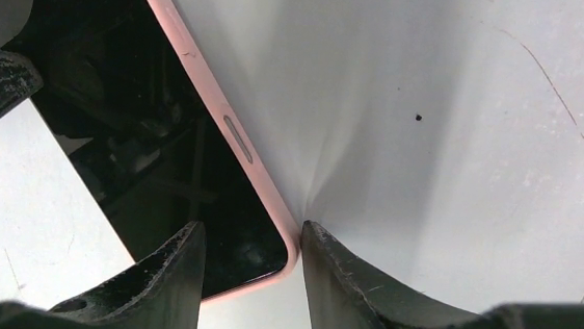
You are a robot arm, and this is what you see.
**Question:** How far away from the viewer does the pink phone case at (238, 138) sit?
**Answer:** 0.153 m

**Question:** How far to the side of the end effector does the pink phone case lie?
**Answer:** 0.004 m left

